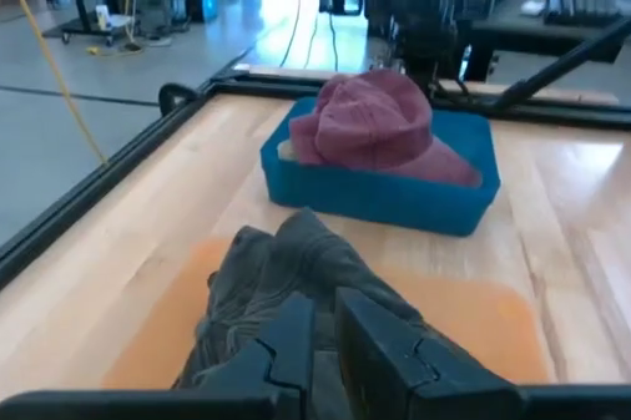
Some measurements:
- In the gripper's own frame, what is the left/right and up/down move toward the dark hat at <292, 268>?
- Left: 0.2 inches, down: 2.5 inches.
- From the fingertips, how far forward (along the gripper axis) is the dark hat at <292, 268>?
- 5.9 inches.
